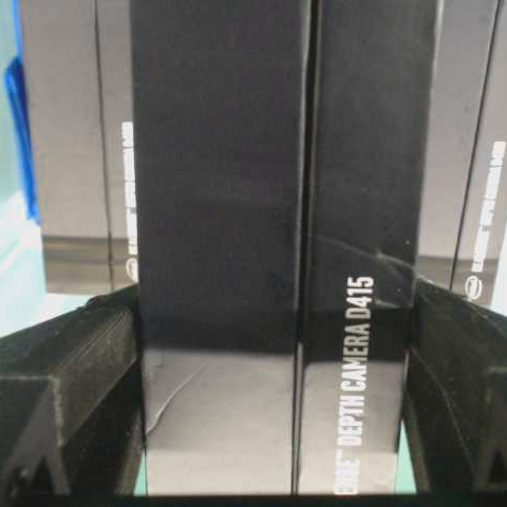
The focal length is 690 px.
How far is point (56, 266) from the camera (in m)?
0.320
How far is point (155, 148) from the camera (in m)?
0.117
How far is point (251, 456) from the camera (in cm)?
13.8
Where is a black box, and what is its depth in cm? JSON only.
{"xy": [376, 44], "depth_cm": 11.3}
